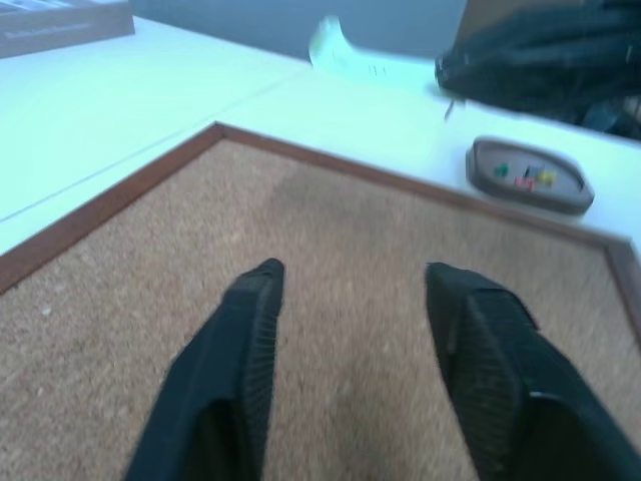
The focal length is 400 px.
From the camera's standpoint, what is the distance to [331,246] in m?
0.207

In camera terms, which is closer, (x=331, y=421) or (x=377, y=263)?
(x=331, y=421)

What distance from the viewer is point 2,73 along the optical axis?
0.358 metres

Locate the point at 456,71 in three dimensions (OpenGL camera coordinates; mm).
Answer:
(46, 59, -133)

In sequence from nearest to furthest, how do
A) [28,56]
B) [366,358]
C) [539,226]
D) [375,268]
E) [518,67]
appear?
[518,67] < [366,358] < [375,268] < [539,226] < [28,56]

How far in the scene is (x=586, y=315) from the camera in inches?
7.53

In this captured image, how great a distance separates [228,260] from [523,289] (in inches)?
5.87

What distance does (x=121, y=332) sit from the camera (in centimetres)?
14.9

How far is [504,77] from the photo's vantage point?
0.122 metres

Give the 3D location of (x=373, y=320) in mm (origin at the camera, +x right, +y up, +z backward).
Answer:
(23, -33, -171)

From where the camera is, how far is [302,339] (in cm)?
15.8

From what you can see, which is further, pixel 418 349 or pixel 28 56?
pixel 28 56

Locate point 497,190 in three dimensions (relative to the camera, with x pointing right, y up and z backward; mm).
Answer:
(131, 40, -290)

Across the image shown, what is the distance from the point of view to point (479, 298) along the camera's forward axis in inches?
2.99

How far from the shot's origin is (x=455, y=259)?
21.2 centimetres

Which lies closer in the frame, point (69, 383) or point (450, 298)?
point (450, 298)

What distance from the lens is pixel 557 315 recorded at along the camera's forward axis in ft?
0.619

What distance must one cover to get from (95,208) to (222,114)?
18.1cm

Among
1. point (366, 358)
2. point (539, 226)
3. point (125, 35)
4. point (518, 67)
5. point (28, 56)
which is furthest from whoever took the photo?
point (125, 35)

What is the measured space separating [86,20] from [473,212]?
1.587 feet

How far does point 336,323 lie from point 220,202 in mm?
102

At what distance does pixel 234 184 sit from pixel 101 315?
4.48 inches

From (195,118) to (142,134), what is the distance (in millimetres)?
52
